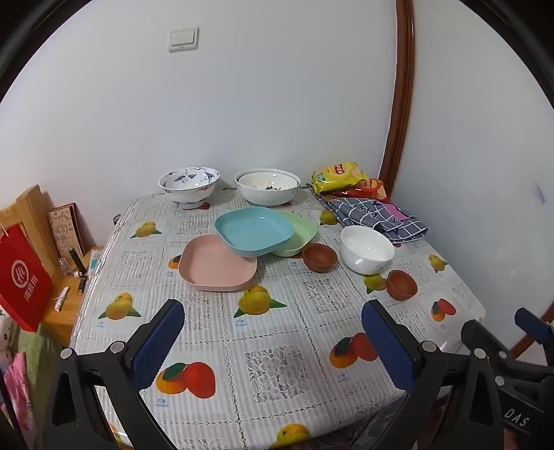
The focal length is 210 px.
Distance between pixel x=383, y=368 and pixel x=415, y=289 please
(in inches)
7.0 inches
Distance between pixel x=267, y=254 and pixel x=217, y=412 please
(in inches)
12.4 inches
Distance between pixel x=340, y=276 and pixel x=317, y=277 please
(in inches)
2.0 inches
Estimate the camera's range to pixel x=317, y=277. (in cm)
40.6 centimeters
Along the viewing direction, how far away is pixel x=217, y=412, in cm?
19.4 centimeters
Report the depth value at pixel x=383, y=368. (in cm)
24.9 centimeters
